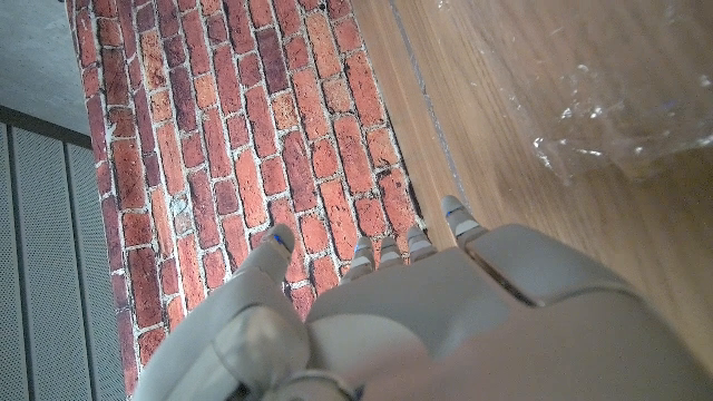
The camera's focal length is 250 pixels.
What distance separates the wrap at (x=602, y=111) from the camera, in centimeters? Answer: 10.9 centimeters
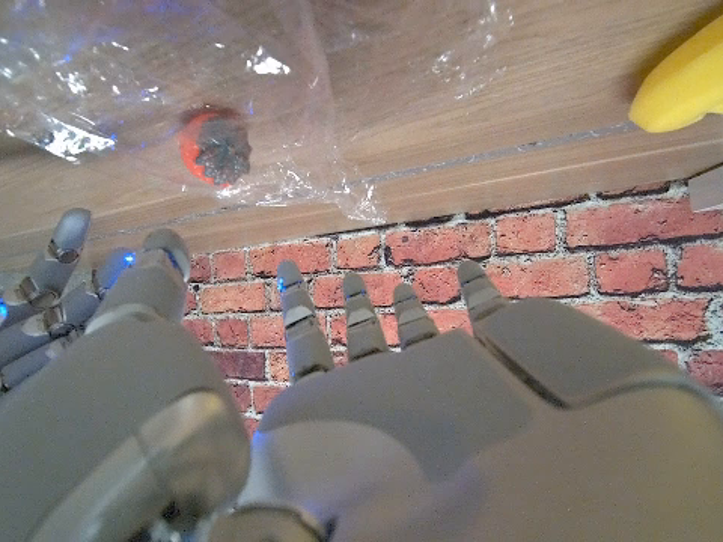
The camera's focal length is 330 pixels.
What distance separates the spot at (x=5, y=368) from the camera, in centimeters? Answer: 15.9 centimeters
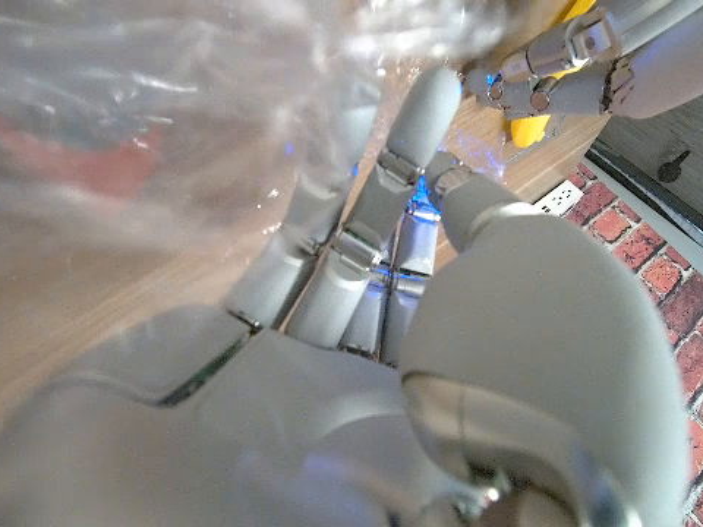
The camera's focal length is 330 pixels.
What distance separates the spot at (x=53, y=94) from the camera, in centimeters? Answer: 12.5 centimeters
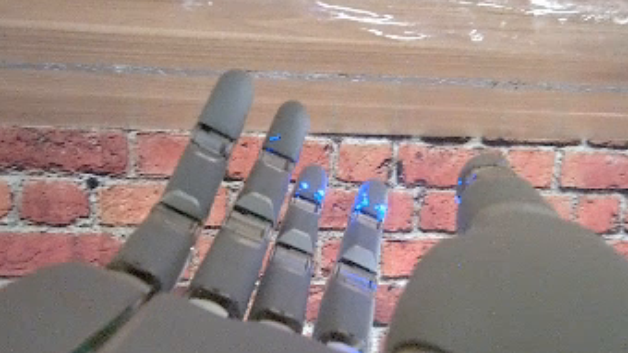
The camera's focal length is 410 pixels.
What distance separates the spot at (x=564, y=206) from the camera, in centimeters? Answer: 70.7 centimeters
